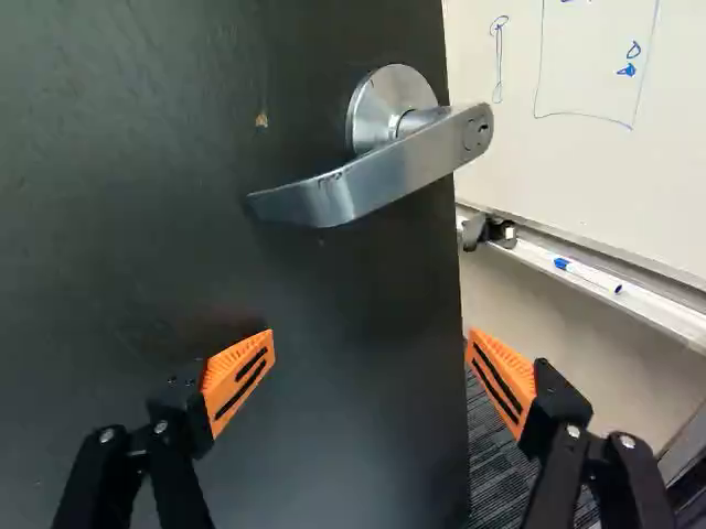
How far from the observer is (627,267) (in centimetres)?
44.3

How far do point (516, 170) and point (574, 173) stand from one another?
12.9 centimetres

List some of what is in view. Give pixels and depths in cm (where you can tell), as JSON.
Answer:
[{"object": "marker", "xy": [590, 274], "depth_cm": 47.5}, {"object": "silver lever handle", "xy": [382, 170]}, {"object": "whiteboard", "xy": [596, 142], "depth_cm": 42.0}]

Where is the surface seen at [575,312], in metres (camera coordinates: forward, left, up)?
(0.647, -0.532, -0.094)

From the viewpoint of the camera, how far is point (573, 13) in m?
0.380

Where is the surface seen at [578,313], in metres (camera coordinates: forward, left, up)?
(0.639, -0.534, -0.095)

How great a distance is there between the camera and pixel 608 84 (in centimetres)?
37.5

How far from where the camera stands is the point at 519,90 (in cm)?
51.0

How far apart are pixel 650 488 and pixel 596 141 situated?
0.530 m

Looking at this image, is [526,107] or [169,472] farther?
[526,107]

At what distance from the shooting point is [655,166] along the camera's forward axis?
0.359 meters

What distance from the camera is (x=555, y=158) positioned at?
49.3cm

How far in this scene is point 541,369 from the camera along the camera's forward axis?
0.126 m

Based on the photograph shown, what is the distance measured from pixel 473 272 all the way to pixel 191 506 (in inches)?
42.34

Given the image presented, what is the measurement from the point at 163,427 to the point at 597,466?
0.552 feet

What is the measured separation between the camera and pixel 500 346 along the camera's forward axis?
15.2cm

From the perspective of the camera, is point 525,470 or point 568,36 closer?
point 568,36

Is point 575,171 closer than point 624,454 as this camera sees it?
No
